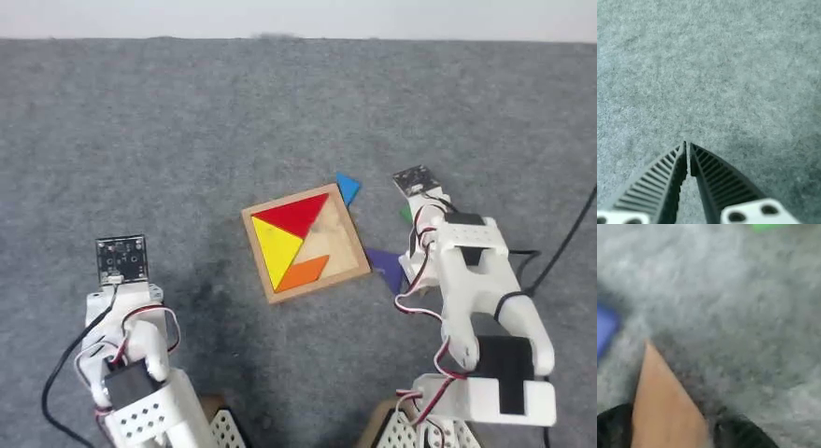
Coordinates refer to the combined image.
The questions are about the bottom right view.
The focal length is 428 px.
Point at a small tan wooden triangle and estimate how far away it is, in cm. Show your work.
Location: (660, 409)
Edges: (632, 424), (707, 439)
Span in pixels = sqrt((707 - 632)^2 + (439 - 424)^2) = 76 px
Actual span: about 2.1 cm
Depth = focal length * actual span / span in pixels = 428 * 2.1 / 76 = 11.8 cm
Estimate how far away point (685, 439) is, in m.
0.112
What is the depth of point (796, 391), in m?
0.114
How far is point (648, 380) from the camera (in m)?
0.109
